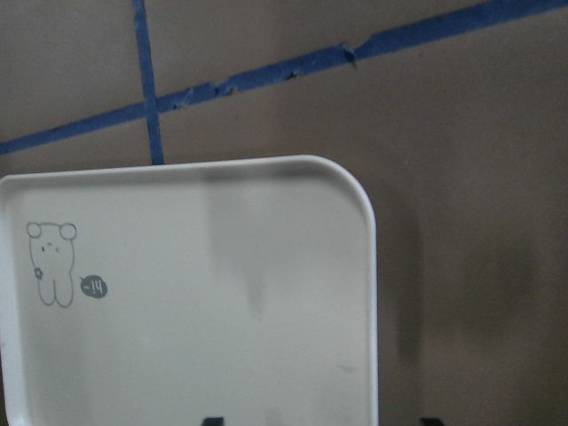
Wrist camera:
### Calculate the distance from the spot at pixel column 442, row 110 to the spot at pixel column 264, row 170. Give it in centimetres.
Going straight from the spot at pixel column 442, row 110 to the spot at pixel column 264, row 170 covers 8.8 centimetres.

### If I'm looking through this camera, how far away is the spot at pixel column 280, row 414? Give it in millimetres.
The spot at pixel column 280, row 414 sits 224 millimetres from the camera.

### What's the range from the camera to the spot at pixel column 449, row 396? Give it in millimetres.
The estimated depth of the spot at pixel column 449, row 396 from the camera is 183 millimetres.

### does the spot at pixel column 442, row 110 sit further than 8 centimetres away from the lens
yes

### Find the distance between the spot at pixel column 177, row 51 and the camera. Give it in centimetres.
The camera is separated from the spot at pixel column 177, row 51 by 23.8 centimetres.

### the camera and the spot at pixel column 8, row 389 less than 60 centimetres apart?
yes

